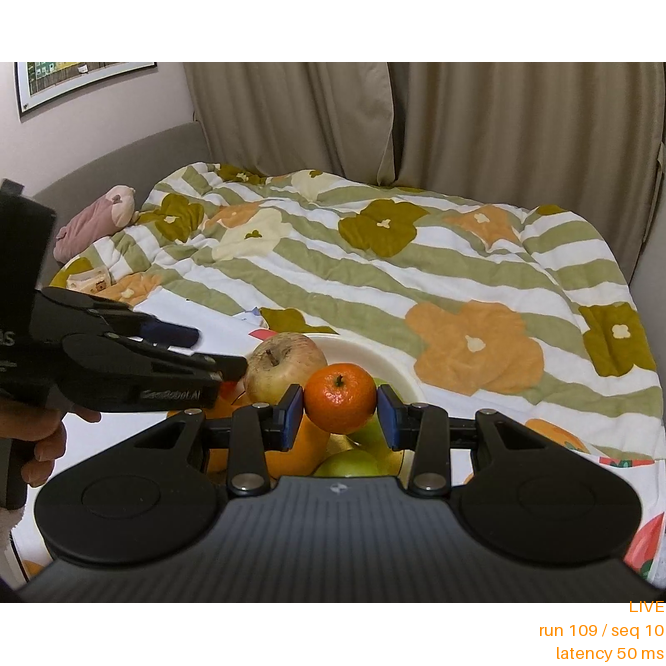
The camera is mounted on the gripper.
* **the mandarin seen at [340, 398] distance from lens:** 5 inches
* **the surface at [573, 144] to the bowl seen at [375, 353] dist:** 44 inches
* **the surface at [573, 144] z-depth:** 28 inches
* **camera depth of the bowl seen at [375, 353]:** 11 inches
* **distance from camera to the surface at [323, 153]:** 48 inches
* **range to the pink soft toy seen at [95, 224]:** 34 inches
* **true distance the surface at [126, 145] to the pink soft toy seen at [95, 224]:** 19 inches
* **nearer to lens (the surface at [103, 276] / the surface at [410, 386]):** the surface at [410, 386]
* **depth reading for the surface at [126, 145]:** 40 inches
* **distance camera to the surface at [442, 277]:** 26 inches
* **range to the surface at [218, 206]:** 44 inches
